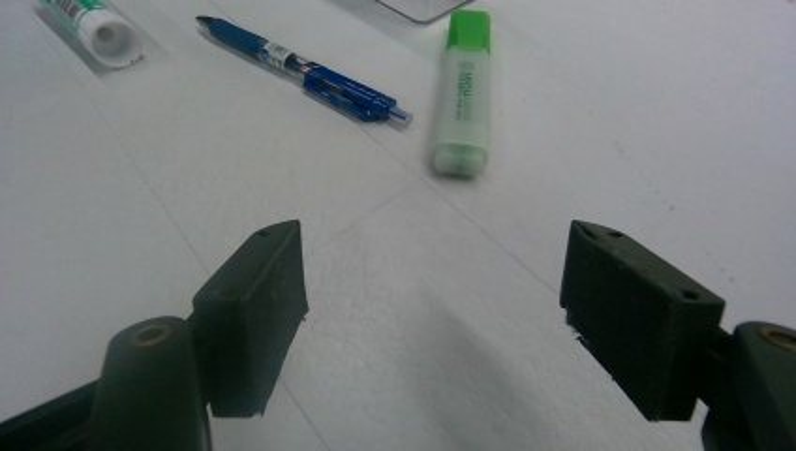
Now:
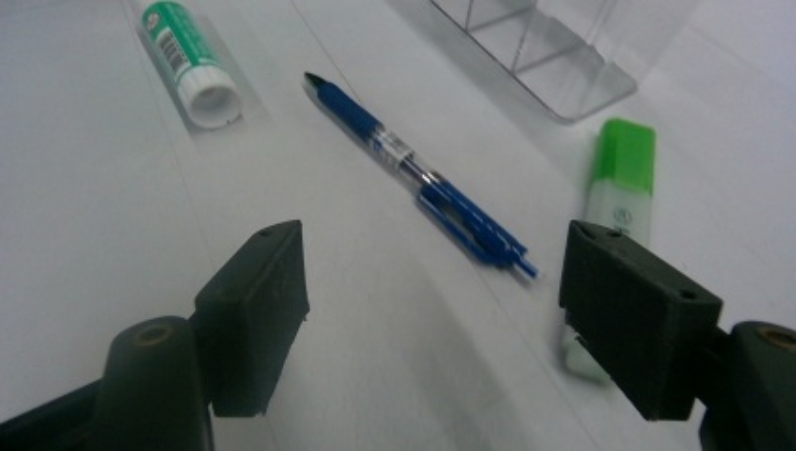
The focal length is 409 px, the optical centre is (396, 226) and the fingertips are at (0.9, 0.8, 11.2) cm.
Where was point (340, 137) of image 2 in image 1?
[236, 61]
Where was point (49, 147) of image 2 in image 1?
out of view
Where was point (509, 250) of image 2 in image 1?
[382, 105]
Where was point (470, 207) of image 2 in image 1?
[344, 79]
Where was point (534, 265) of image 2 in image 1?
[403, 110]
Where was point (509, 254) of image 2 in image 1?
[383, 108]
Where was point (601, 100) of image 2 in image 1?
[448, 6]
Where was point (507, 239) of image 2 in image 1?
[379, 96]
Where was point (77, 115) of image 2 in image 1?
out of view
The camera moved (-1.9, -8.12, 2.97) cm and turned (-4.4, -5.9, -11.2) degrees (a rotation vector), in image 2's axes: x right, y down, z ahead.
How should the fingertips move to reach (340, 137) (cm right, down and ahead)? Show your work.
Same point in image 1: (236, 61)
Lens distortion: small
Corrected for the turn = (236, 61) rotated by (4.4, 5.9, 11.2) degrees = (316, 5)
Shift in y = 5 - 137 = -132 px
Pixels from centre = 5 - 226 = -221 px
Depth = (focal length * move down - pixels from centre * move ahead) / shift = (409 * (-8.12) - (-221) * 2.97) / (-132) = (-3321.08 - (-656.37)) / (-132) = -2664.71 / (-132) = 20.2 cm
Right of the camera = (x - centre x) * depth / focal length = (340 - 396) * 20.2 / 409 = -2.8 cm
Down from the camera = (y - centre y) * depth / focal length = (137 - 226) * 20.2 / 409 = -4.4 cm
Offset = (right, down, depth) - fingertips = (-2.8, -4.4, 20.2) - (0.9, 0.8, 11.2) = (-3.7, -5.2, 9.0) cm
Between the fingers? no
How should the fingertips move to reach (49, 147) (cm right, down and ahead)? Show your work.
Same point in image 1: out of view, so can't triangulate
Estimated depth ~ 18.9 cm
Right of the camera ~ -16.2 cm
Down from the camera ~ -3.7 cm
Offset = (right, down, depth) - fingertips = (-16.2, -3.7, 18.9) - (0.9, 0.8, 11.2) = (-17.1, -4.5, 7.7) cm
Between the fingers? no
